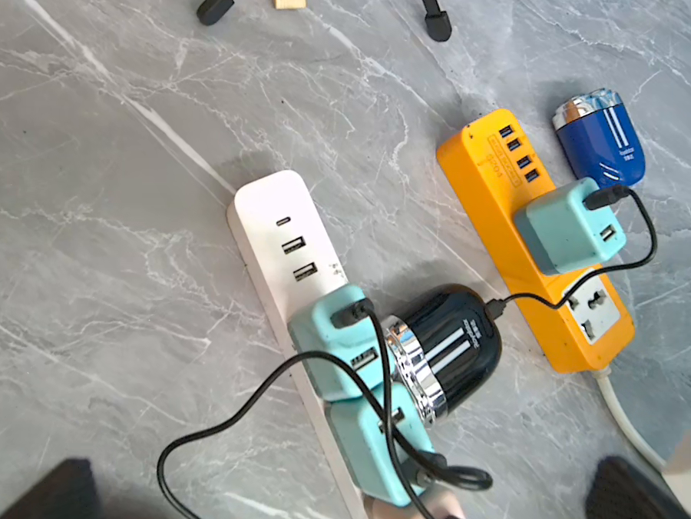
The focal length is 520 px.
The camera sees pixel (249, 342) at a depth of 11 inches.
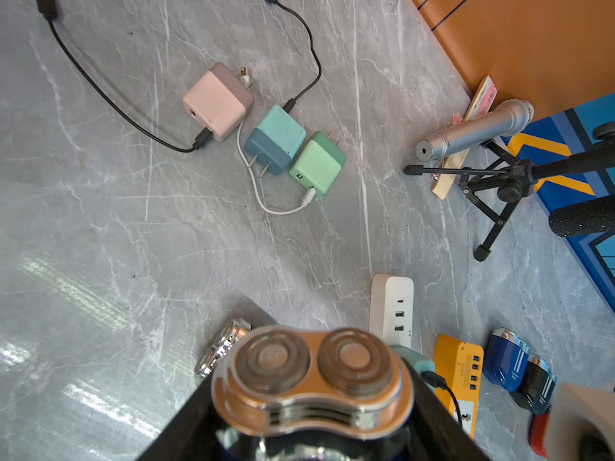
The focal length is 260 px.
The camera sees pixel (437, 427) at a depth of 3 inches.
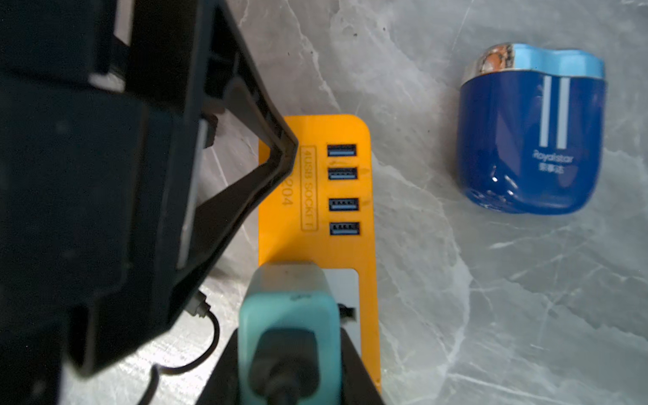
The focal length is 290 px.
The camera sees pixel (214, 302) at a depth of 6 inches.
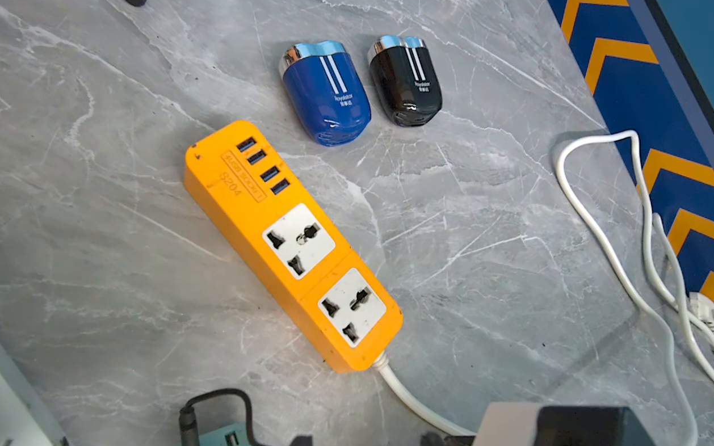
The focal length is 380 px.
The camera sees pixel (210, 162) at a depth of 9 inches.
